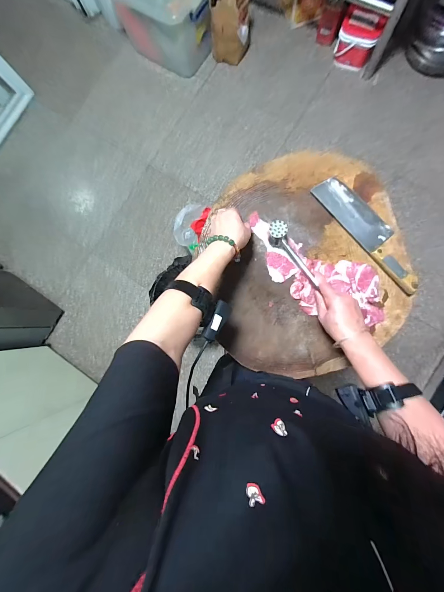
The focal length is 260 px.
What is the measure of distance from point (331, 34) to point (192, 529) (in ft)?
6.66

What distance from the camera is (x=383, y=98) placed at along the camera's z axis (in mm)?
1415

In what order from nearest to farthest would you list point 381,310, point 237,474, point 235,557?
point 235,557 → point 237,474 → point 381,310

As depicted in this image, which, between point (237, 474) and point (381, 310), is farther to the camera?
point (381, 310)

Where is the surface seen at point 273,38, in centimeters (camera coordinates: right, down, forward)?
(28.6, -142.2, 144.0)

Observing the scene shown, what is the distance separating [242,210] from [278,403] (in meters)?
0.42

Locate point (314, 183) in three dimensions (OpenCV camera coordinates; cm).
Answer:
(20.6, -24.9, 58.0)

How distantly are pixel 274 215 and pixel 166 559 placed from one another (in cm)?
56.2

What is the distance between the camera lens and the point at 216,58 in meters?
1.47

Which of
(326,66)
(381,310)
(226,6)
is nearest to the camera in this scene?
(381,310)

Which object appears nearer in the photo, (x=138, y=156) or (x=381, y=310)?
(x=381, y=310)

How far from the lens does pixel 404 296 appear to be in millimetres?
535

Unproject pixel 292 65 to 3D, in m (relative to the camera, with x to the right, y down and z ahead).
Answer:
(0.391, -1.288, 1.455)

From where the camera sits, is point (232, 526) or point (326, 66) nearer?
point (232, 526)

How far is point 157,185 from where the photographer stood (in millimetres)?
1443

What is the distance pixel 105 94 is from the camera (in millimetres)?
1483

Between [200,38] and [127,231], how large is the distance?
1075mm

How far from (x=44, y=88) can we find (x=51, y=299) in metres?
1.19

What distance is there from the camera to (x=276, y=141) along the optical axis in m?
1.41

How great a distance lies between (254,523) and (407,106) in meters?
1.93

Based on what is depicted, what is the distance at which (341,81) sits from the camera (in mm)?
1447

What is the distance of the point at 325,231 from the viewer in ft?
1.86

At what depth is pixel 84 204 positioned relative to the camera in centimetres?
146.5
